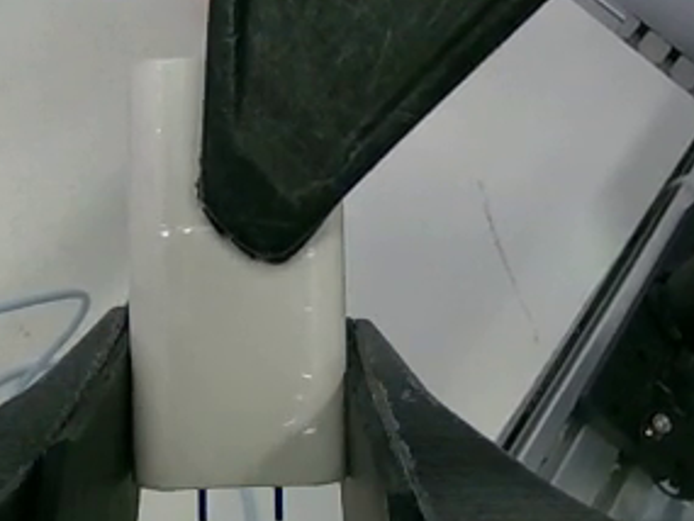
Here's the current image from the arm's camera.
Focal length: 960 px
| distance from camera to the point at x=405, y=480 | 0.086 m |
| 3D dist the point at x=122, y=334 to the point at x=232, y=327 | 0.017 m |
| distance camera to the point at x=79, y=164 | 0.432 m |
